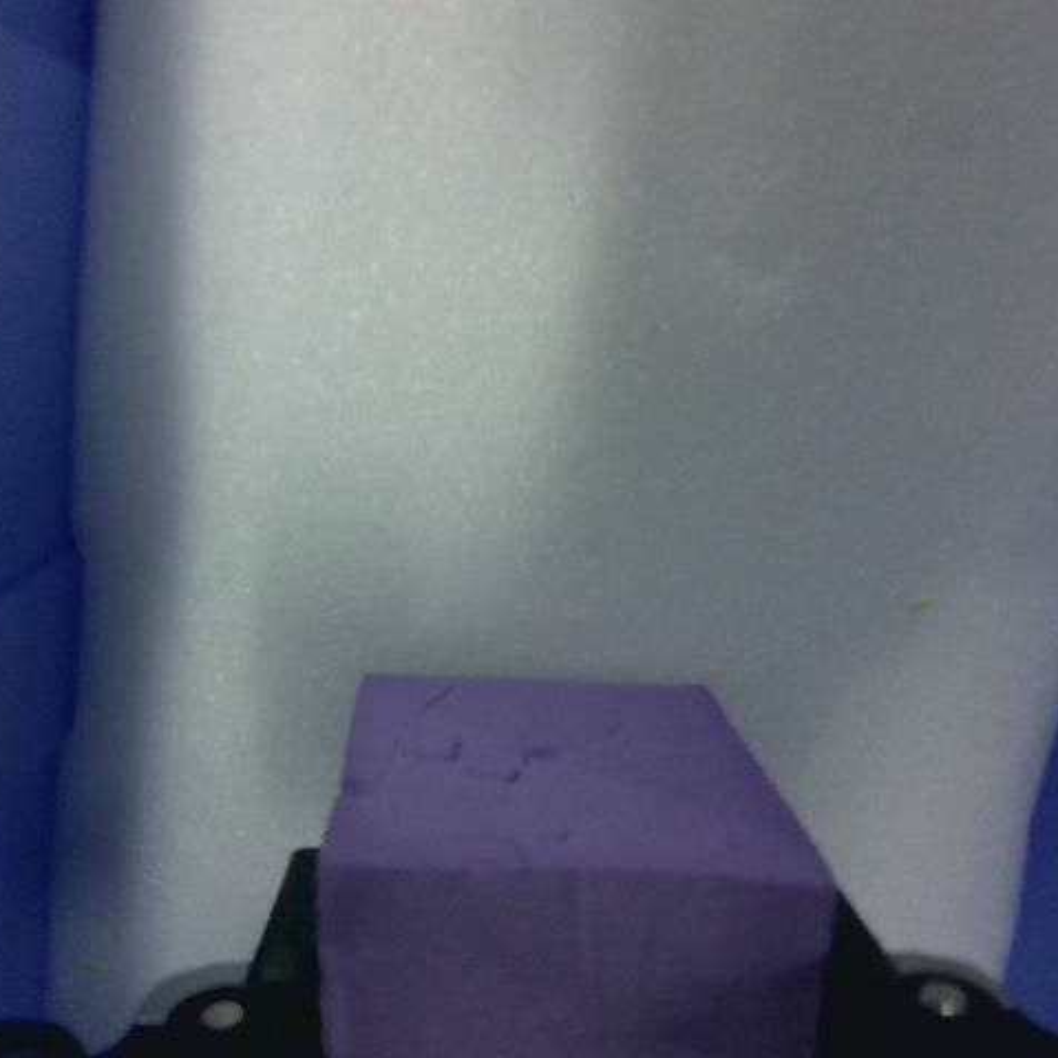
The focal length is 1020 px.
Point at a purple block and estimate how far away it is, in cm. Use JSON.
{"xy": [566, 871], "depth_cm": 11.4}
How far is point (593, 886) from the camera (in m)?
0.115
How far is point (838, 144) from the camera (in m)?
0.157
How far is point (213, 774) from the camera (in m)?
0.178
